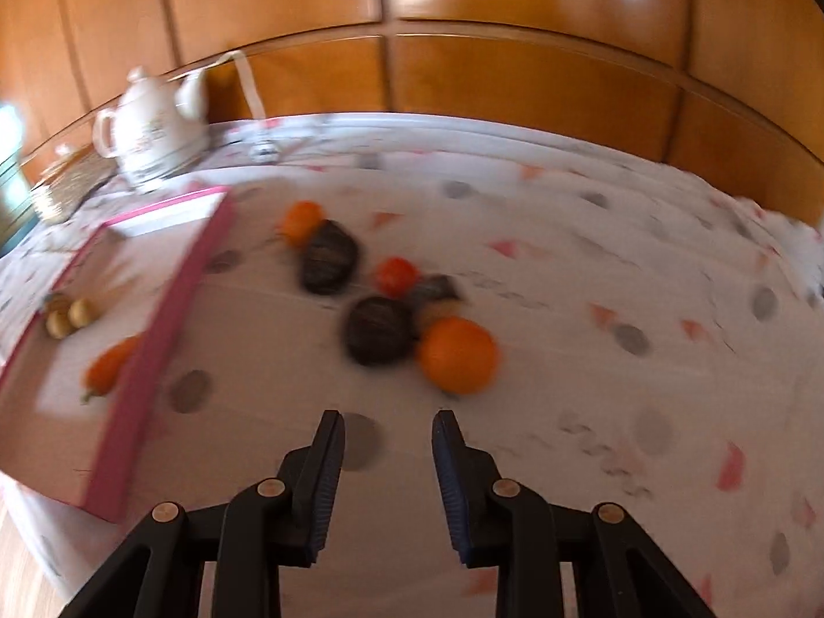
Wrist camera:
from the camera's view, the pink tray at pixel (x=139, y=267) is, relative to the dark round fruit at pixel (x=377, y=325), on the left.
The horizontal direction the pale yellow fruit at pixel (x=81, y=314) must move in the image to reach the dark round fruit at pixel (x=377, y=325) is right.
